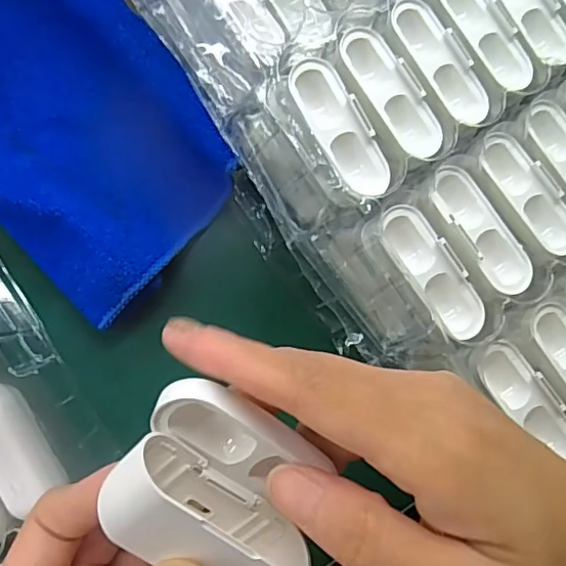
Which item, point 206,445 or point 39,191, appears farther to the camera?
point 39,191

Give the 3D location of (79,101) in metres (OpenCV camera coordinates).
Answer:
(-0.103, -0.092, 0.292)

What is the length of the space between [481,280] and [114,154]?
7.51 inches

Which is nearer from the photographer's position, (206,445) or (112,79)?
(206,445)

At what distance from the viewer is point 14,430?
0.25 m

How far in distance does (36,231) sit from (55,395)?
3.19 inches

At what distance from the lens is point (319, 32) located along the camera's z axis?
27.3 cm

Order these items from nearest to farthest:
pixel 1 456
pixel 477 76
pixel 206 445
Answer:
pixel 206 445, pixel 1 456, pixel 477 76

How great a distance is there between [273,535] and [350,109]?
176 mm

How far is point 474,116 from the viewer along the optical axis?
27.6cm

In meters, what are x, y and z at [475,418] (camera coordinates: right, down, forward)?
(0.053, 0.038, 0.157)

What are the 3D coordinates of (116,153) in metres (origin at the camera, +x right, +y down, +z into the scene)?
(-0.085, -0.066, 0.293)

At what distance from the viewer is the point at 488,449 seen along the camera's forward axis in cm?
14.8

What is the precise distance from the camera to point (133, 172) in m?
0.29

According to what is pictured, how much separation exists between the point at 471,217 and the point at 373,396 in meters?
0.14

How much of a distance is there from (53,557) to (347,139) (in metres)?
0.20

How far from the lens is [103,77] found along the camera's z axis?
0.946 ft

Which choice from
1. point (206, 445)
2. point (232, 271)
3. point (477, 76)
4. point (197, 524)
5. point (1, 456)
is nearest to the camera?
point (197, 524)

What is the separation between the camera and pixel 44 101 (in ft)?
0.96

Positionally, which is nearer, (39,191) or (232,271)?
(39,191)

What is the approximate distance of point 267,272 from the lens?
12.48 inches

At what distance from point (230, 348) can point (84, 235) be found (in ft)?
0.45

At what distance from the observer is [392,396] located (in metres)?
0.15
